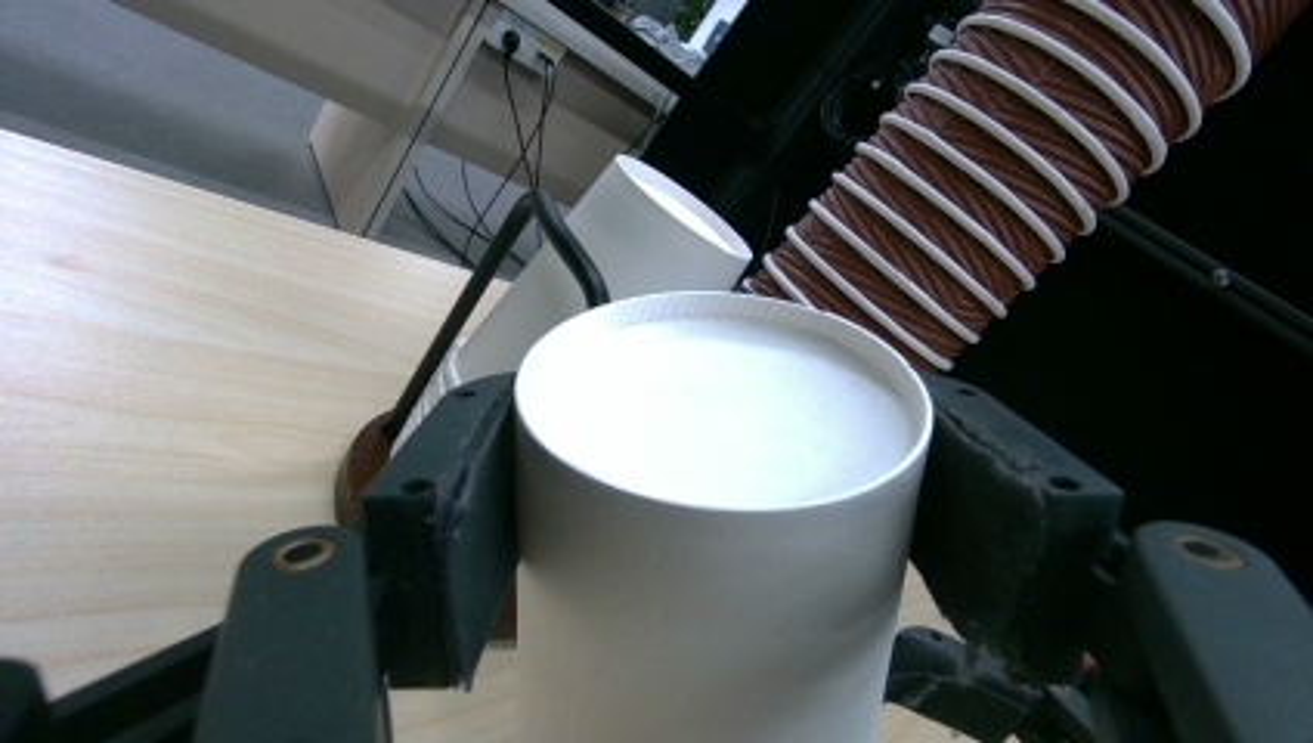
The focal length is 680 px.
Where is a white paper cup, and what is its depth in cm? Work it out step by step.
Location: (723, 410)
Opposite edges: (521, 517), (911, 517)
Size in the image = 911 - 521 = 390 px
Real size: about 4.9 cm
Depth = focal length * real size / size in the image = 680 * 4.9 / 390 = 8.5 cm
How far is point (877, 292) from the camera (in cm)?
24.4
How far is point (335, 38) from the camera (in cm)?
132.9
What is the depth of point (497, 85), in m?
1.52
